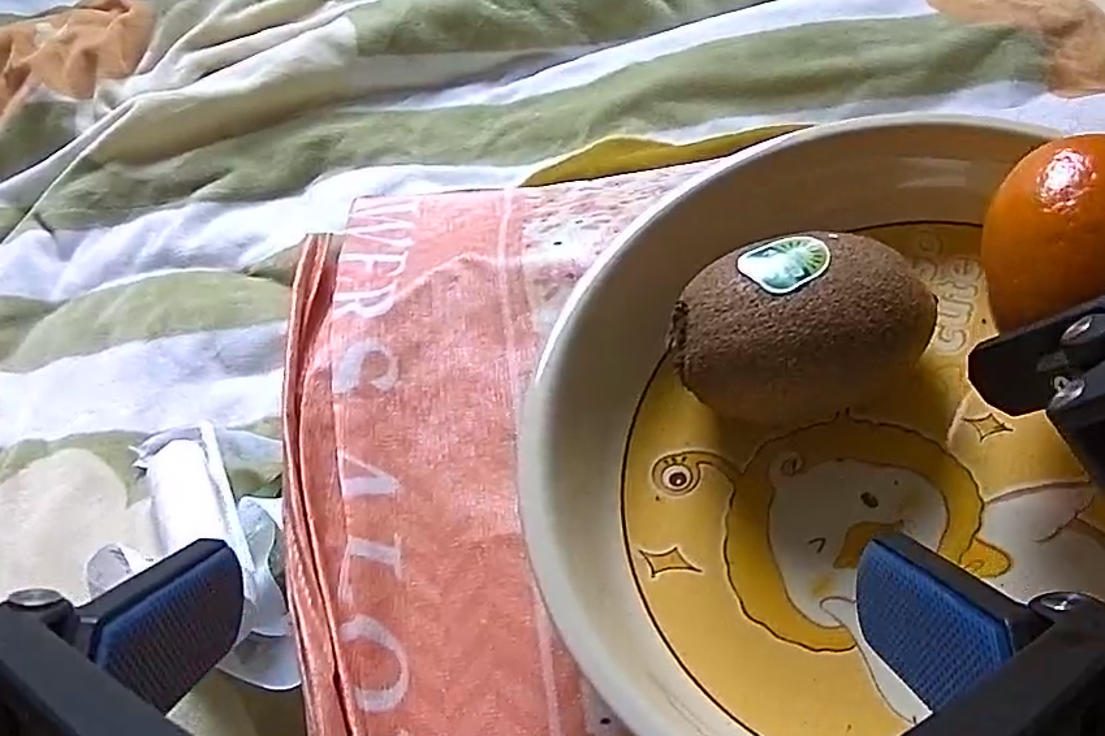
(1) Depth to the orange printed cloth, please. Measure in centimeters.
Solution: 21.6
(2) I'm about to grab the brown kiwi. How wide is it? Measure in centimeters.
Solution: 4.2
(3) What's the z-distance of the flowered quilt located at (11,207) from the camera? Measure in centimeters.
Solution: 74.0
